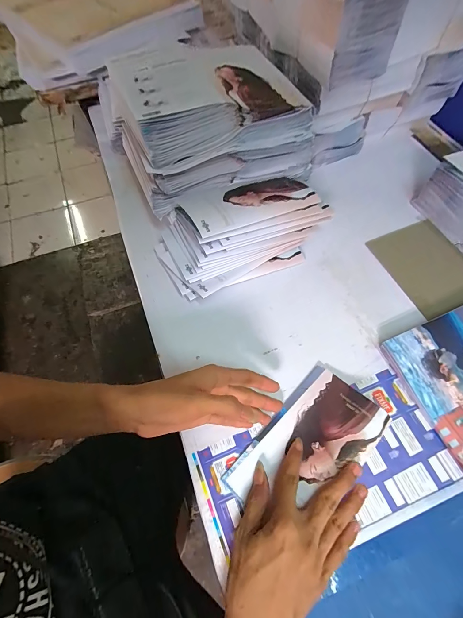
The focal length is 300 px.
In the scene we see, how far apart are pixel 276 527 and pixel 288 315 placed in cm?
24.6

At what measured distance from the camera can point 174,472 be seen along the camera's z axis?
51.0 centimetres

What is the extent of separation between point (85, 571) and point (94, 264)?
1405 mm

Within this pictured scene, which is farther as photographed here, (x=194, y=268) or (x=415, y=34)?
(x=415, y=34)

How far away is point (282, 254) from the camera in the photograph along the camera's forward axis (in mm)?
448

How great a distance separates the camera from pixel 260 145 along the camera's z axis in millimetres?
409

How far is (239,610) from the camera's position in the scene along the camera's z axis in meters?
0.221

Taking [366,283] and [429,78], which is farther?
[429,78]

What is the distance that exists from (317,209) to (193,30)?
0.610 metres

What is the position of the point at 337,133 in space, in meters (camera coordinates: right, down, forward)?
(0.183, -0.299, 0.522)

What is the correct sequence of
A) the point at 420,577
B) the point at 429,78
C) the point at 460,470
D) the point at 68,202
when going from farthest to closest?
1. the point at 68,202
2. the point at 429,78
3. the point at 460,470
4. the point at 420,577

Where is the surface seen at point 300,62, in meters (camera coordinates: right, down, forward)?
(0.108, -0.380, 0.478)

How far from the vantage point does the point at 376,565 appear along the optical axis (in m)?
0.271

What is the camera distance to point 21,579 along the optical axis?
0.846ft

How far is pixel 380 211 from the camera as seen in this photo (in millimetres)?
582

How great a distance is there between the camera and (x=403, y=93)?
51.3cm

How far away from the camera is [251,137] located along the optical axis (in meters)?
0.396

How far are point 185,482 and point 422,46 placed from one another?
2.586 ft

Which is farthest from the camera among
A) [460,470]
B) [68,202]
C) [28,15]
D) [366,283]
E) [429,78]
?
[68,202]

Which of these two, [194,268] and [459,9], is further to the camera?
[459,9]

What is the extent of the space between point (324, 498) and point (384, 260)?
345 millimetres

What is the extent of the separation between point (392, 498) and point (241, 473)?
0.163m

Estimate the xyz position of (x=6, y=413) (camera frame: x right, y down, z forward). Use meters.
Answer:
(-0.227, 0.106, 0.299)
